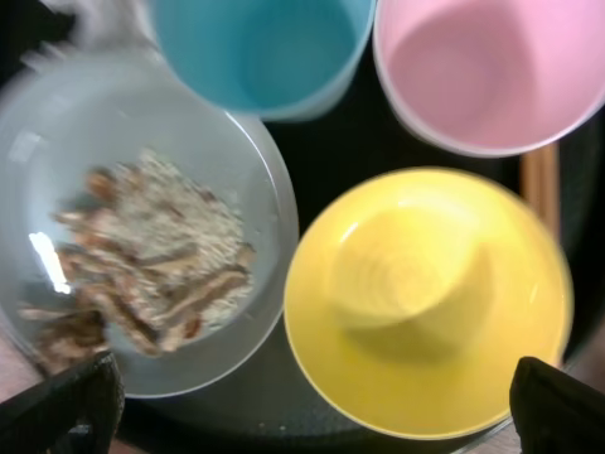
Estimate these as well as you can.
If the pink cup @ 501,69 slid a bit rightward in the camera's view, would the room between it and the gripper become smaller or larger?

larger

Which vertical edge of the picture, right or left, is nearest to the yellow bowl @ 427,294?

right

